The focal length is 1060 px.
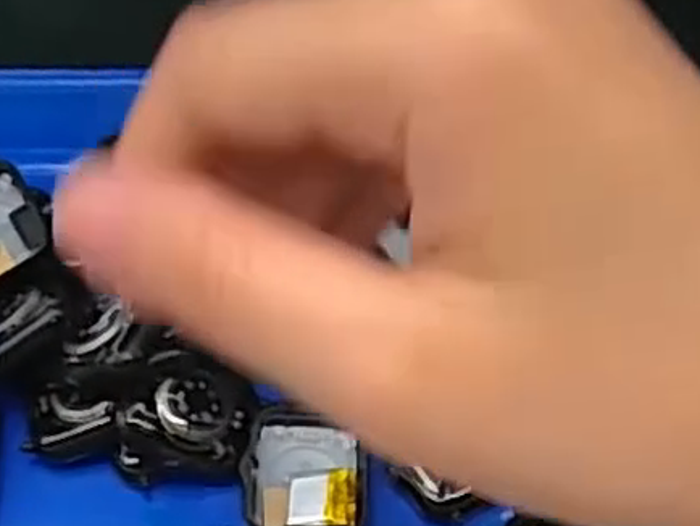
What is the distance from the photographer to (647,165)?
0.411 ft

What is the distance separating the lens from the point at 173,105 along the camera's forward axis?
5.82 inches

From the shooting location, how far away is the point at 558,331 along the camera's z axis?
0.123 m

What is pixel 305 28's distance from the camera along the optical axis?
131 millimetres

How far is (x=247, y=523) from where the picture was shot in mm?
306

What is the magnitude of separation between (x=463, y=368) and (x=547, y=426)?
12mm

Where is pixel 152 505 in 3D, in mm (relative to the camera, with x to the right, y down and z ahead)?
(-59, 73, 314)

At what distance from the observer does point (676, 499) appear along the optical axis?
0.129 meters

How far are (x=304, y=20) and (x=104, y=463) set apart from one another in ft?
0.721

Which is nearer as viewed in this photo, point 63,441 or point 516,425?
point 516,425

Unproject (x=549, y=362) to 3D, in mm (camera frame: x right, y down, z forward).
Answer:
(23, 12, 124)

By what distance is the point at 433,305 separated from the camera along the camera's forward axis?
129mm

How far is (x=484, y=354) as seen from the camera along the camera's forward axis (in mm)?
125

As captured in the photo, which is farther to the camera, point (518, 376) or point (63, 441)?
point (63, 441)

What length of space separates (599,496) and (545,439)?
11 mm

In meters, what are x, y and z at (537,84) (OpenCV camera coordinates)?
(0.021, -0.020, 0.123)

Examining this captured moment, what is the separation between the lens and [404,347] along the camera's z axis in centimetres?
12.8

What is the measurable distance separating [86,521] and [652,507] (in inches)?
8.70

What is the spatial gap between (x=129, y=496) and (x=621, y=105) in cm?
23.1

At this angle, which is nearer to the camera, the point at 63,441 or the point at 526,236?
the point at 526,236
